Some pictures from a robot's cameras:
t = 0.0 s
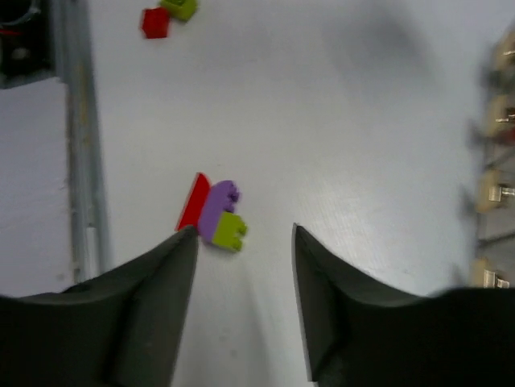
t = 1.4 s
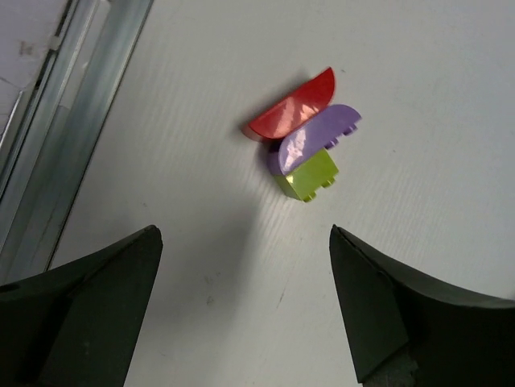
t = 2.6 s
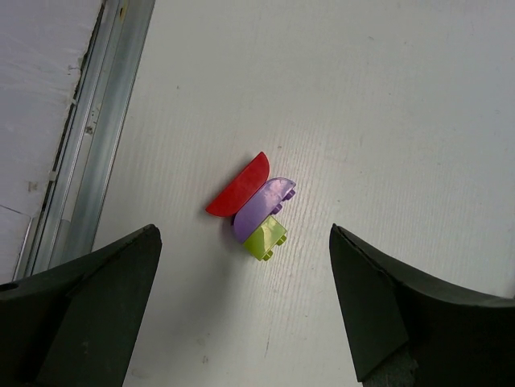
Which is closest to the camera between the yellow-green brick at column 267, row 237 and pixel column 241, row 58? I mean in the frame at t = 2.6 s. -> the yellow-green brick at column 267, row 237
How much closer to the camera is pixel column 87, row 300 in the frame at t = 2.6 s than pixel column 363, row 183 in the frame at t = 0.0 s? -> 24.2 centimetres
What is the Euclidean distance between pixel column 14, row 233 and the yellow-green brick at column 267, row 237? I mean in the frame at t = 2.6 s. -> 19.4 centimetres
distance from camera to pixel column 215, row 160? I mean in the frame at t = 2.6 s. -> 27.2 centimetres
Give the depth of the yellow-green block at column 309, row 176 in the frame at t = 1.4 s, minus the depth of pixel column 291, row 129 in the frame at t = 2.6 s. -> -8.7 centimetres
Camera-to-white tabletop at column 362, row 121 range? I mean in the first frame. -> 35.2 centimetres
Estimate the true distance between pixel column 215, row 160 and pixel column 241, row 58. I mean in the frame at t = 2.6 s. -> 9.6 centimetres
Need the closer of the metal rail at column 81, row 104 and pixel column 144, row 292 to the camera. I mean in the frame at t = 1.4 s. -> pixel column 144, row 292
